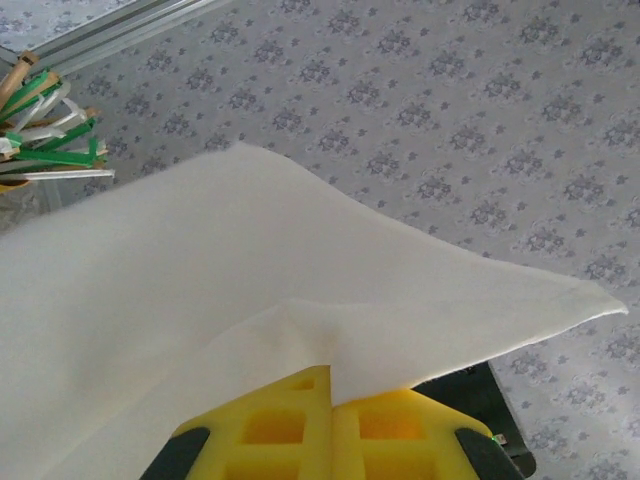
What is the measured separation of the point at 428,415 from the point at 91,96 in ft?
2.773

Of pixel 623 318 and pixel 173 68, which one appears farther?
pixel 173 68

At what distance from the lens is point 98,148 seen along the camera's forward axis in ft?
1.697

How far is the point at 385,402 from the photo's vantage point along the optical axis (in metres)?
0.071

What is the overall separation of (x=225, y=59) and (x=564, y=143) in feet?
1.795

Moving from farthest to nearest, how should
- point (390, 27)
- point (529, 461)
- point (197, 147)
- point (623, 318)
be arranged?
1. point (197, 147)
2. point (390, 27)
3. point (623, 318)
4. point (529, 461)

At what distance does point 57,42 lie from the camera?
0.686 metres

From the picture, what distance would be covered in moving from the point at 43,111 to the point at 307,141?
355 millimetres

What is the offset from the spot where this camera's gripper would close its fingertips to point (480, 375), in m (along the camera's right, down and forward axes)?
(0.085, 0.040, 0.123)

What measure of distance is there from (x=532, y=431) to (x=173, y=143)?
0.736 meters

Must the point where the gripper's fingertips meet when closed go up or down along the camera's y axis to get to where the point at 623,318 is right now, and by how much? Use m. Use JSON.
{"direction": "down", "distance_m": 0.072}

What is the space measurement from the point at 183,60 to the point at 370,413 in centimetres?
74.0

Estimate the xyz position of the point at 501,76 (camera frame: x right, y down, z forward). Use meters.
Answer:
(0.259, -0.240, 0.570)

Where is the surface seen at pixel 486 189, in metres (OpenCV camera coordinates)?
(0.241, -0.076, 0.583)

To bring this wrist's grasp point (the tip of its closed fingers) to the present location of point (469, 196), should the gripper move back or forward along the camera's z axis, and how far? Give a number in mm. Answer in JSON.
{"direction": "forward", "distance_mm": 497}

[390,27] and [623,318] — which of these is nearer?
[623,318]

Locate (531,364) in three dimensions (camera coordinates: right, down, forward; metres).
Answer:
(0.299, 0.179, 0.563)

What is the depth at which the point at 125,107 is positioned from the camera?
705 mm

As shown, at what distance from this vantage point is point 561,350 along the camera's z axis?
1.817ft

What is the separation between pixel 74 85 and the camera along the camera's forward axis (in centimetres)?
72.4

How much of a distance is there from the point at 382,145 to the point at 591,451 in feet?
1.758

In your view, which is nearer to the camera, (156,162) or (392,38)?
(392,38)

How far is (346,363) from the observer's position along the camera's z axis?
0.084 meters

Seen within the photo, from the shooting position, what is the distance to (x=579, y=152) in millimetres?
554

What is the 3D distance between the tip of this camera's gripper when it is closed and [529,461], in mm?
194

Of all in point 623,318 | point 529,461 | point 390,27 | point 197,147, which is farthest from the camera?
point 197,147

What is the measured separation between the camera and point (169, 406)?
118 millimetres
